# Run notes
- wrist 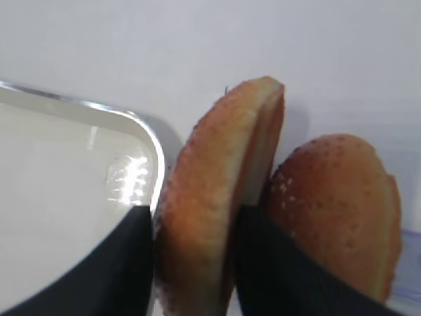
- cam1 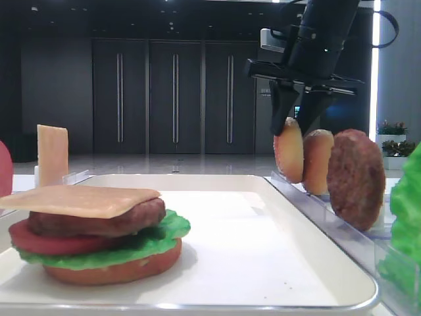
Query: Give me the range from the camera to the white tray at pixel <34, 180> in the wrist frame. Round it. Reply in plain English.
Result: The photo places the white tray at pixel <34, 180> in the wrist frame at a depth of 9 inches.
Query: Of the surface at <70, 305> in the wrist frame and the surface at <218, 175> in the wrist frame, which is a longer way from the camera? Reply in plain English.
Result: Of the surface at <70, 305> in the wrist frame and the surface at <218, 175> in the wrist frame, the one farther from the camera is the surface at <218, 175> in the wrist frame.
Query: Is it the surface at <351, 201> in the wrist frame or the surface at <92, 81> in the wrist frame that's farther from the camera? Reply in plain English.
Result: Of the pair the surface at <351, 201> in the wrist frame and the surface at <92, 81> in the wrist frame, the one farther out is the surface at <92, 81> in the wrist frame.
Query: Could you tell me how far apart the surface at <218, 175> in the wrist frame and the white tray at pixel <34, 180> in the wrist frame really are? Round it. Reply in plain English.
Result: The surface at <218, 175> in the wrist frame and the white tray at pixel <34, 180> in the wrist frame are 6 inches apart.
